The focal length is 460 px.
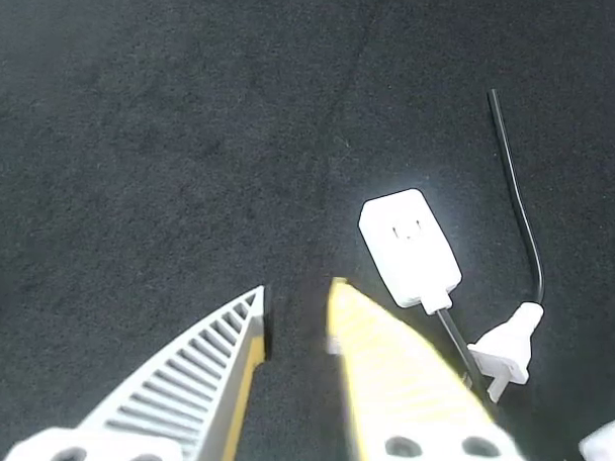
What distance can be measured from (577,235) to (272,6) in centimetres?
22.7

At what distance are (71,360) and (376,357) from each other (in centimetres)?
15.3

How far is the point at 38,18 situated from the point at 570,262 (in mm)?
340

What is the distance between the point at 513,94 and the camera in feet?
0.90

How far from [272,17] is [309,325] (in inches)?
7.96

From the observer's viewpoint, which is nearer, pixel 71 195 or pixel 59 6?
pixel 71 195

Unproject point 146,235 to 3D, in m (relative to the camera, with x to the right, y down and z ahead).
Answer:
(-0.079, 0.002, 0.224)

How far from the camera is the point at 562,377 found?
7.94 inches

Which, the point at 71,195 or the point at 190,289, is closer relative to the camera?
the point at 190,289

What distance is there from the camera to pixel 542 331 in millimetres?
211

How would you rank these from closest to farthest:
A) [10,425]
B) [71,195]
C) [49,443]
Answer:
[49,443], [10,425], [71,195]

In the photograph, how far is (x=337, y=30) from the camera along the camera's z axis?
0.960ft

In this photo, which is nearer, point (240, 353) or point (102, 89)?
point (240, 353)

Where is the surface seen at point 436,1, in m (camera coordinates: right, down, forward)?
(0.086, -0.153, 0.308)

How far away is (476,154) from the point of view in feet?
0.83

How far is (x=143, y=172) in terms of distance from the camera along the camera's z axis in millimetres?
240

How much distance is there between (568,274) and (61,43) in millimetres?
313

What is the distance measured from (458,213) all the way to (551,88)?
0.11m

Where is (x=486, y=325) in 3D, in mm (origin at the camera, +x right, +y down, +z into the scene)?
(80, 42, 211)

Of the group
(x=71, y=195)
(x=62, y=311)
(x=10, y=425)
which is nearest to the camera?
(x=10, y=425)

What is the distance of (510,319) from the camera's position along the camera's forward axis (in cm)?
20.5

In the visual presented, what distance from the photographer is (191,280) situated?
0.21 metres

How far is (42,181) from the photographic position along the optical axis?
236mm
